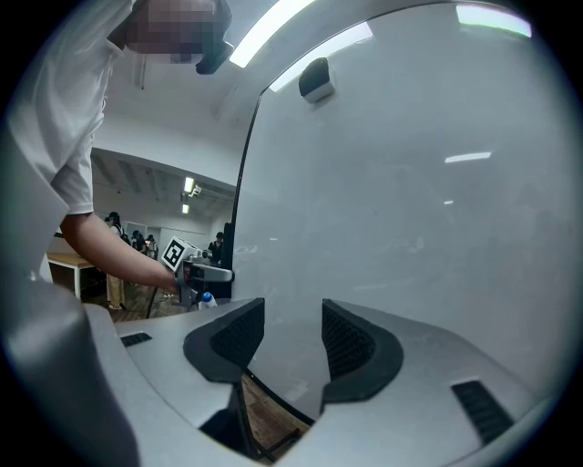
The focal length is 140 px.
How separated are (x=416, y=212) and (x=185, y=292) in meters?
0.408

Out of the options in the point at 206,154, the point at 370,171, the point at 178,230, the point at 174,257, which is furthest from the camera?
the point at 178,230

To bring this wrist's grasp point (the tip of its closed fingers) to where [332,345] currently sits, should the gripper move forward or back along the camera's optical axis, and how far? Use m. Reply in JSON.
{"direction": "back", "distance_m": 0.035}

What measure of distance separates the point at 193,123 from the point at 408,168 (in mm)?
2830

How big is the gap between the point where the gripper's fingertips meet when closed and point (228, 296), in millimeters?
261

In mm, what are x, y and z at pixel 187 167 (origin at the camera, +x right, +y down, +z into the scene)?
(-1545, -944, 1616)

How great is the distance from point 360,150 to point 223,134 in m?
2.721

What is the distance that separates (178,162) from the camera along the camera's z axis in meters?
1.528

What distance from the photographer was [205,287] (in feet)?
0.902

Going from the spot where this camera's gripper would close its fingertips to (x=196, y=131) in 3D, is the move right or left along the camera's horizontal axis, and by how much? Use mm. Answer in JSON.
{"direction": "left", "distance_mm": 1537}

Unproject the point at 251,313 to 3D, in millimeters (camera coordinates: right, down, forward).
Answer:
(-29, 58, 88)

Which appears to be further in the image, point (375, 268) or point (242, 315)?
point (375, 268)

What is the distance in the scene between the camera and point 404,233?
11.2 centimetres

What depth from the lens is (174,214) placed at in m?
4.328

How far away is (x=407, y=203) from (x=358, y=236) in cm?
6.1

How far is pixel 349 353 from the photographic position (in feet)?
0.197

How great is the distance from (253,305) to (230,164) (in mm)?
2509

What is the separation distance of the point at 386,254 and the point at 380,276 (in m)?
0.024

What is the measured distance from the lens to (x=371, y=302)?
0.406 feet

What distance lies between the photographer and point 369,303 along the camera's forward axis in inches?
4.95

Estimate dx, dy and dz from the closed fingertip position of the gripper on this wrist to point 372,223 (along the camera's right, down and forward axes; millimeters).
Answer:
(90, -63, 27)

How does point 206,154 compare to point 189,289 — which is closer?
point 189,289

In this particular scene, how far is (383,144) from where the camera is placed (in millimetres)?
128

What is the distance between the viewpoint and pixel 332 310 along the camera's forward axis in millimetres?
80

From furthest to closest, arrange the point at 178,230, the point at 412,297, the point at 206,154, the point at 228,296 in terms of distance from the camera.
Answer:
1. the point at 178,230
2. the point at 206,154
3. the point at 228,296
4. the point at 412,297

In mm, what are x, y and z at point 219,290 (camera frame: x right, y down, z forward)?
(-174, 139, 292)
